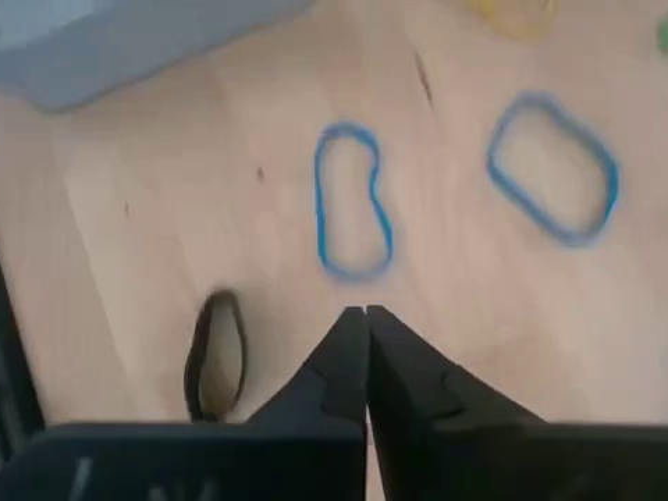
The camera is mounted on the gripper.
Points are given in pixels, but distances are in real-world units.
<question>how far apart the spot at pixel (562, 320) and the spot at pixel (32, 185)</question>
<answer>I get 25.7 cm.</answer>
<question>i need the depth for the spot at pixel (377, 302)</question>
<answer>It's roughly 20.1 cm from the lens.</answer>
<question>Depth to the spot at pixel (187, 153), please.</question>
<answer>Roughly 21.5 cm from the viewpoint.</answer>
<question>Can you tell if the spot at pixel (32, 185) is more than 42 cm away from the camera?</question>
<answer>no</answer>
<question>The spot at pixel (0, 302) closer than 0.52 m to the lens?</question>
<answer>yes</answer>
